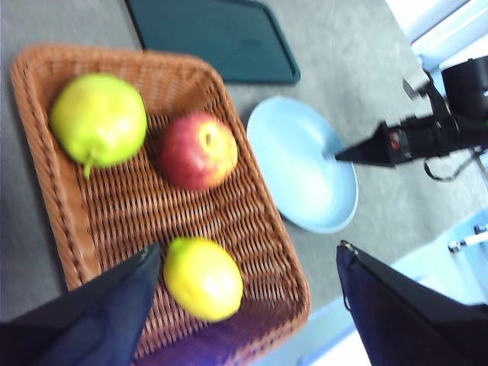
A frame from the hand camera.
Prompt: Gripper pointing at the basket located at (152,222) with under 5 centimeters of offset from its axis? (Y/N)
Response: N

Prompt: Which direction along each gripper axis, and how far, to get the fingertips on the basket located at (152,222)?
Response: 9.2 centimeters to the left / 7.8 centimeters down / 18.1 centimeters forward

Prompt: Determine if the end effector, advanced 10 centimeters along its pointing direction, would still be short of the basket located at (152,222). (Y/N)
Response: Y

